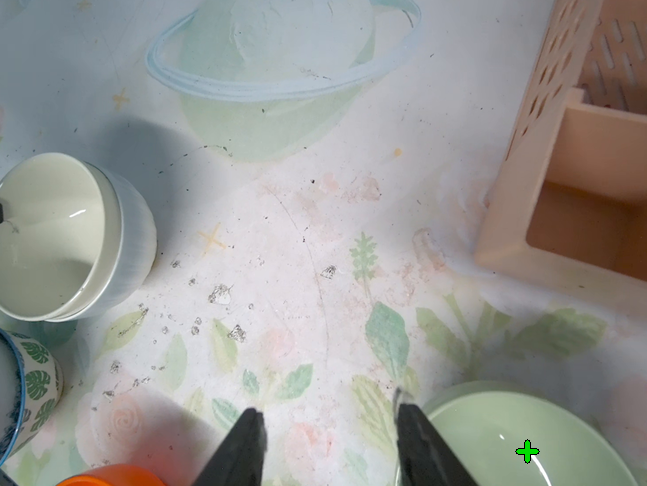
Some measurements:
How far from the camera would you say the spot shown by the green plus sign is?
0.200 metres
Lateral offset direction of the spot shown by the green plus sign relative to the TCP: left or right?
Right
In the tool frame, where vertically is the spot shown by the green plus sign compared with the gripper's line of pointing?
Down: 0.116 metres
